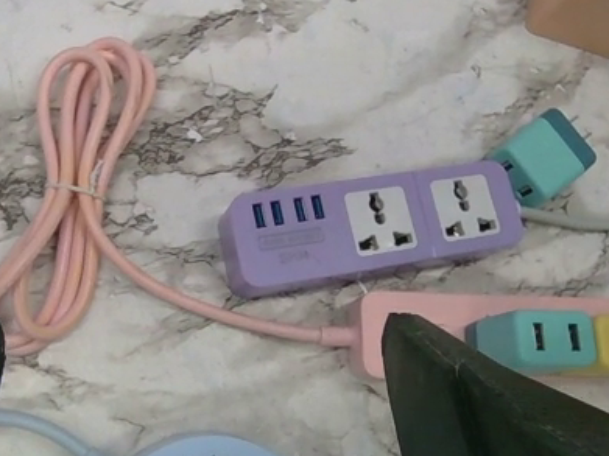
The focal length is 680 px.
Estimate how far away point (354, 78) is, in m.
0.402
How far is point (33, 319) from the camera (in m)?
0.315
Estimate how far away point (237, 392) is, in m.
0.344
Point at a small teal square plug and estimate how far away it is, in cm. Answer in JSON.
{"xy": [547, 157], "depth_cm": 38.1}
